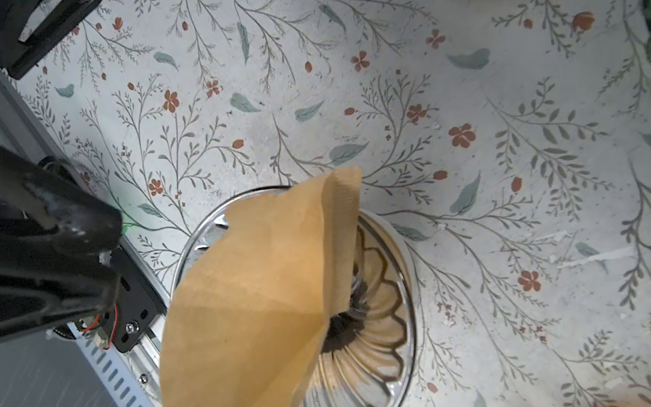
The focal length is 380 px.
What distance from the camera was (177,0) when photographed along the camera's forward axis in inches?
13.77

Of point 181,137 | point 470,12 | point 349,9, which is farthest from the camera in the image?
point 181,137

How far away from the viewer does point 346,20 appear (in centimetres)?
30.7

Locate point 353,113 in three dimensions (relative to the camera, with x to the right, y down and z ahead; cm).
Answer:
(2.0, -6.6, 30.4)

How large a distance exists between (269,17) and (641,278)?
32.0cm

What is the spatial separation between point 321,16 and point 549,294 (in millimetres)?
256

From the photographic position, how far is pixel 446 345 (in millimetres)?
282

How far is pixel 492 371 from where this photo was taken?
274 millimetres

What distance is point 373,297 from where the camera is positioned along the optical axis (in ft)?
0.49

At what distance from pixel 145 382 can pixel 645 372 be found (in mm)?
402

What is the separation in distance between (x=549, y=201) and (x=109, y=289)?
10.68 inches

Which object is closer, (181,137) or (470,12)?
(470,12)

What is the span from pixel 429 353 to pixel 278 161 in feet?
0.61

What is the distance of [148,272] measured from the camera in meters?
0.36

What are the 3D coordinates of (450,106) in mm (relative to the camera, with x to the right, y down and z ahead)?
(88, -65, 285)

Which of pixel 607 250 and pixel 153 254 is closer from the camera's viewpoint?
pixel 607 250

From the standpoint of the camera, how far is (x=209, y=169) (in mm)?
339

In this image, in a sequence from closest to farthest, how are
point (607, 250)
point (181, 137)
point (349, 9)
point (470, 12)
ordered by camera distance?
point (607, 250) → point (470, 12) → point (349, 9) → point (181, 137)

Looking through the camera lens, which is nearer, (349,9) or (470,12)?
(470,12)

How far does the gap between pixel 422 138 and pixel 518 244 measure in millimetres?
97

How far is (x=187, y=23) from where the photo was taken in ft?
1.14

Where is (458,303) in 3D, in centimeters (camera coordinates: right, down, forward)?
(9.6, 7.0, 28.1)

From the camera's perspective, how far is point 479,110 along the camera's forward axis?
28.0cm
